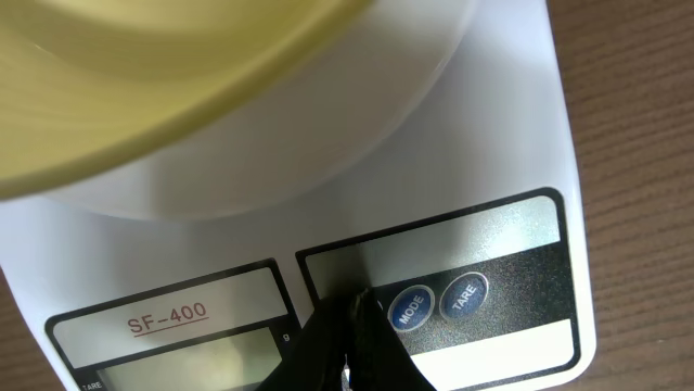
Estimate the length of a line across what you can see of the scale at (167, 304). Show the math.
Actual size ≈ 15.0 cm
Edges: (9, 283), (578, 182)
Size in the image = √((578 − 9)² + (283 − 182)²) = 578 px
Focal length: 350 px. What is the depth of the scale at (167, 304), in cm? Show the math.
Depth = focal length × actual size / size in the image = 350 × 15.0 / 578 = 9.1 cm
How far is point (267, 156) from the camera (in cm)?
7.6
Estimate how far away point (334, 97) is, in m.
0.074
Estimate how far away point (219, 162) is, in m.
0.076
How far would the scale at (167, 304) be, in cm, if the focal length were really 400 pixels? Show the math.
Depth = focal length × actual size / size in the image = 400 × 15.0 / 578 = 10.4 cm
